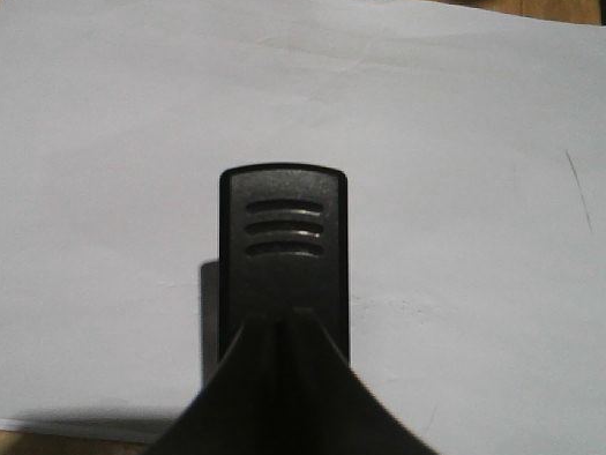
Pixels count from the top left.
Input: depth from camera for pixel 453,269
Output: Approx. 22.1 centimeters
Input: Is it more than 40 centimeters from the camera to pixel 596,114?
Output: No
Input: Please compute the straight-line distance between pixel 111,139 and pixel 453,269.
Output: Approx. 14.9 centimeters
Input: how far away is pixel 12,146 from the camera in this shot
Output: Approx. 23.5 centimeters
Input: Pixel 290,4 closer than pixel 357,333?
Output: No
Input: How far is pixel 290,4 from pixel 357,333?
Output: Approx. 16.2 centimeters
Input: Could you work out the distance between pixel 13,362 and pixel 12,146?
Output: Approx. 9.1 centimeters
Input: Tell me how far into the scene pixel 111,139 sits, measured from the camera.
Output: Approx. 23.8 centimeters
